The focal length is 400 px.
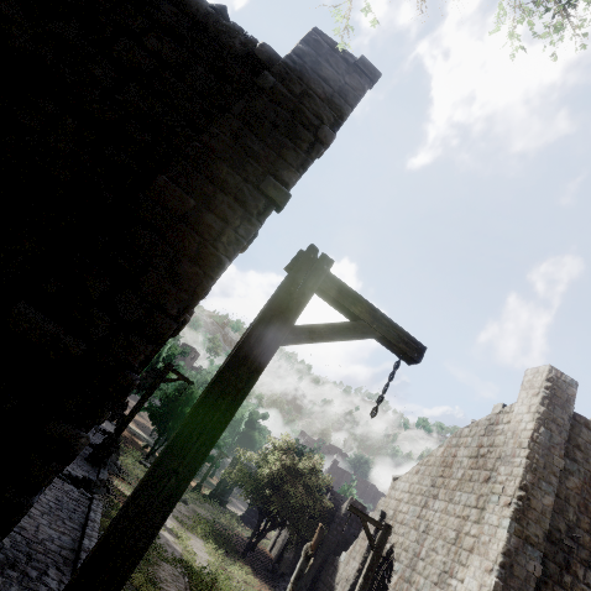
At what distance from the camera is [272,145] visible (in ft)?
18.0

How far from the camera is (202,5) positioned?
5.98 metres

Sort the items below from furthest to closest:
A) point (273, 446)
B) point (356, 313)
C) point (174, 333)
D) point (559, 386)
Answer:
1. point (273, 446)
2. point (559, 386)
3. point (174, 333)
4. point (356, 313)

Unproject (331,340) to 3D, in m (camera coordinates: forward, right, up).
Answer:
(3.54, 0.34, -0.39)

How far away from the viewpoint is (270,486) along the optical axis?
2605 centimetres

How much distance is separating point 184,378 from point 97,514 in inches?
323

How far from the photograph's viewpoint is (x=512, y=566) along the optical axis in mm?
11608

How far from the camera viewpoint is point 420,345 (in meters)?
3.79

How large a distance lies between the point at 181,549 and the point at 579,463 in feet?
54.9

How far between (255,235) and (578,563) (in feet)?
48.8

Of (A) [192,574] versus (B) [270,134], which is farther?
(A) [192,574]

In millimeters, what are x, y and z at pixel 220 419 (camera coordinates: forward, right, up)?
(3021, -549, -917)

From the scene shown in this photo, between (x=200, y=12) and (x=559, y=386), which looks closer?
(x=200, y=12)

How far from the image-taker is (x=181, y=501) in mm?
31507

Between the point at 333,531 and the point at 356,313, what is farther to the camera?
the point at 333,531

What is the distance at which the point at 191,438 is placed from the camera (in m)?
2.93

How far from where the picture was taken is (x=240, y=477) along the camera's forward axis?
88.4 ft

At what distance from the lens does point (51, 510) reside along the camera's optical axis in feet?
31.6

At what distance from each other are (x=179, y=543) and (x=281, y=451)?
28.5 feet

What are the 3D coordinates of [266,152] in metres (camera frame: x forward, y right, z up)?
(5.43, -0.39, 1.98)

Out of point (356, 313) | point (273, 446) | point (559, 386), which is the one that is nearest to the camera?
point (356, 313)

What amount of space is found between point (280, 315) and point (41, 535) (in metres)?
8.10

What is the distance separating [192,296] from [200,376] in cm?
6421
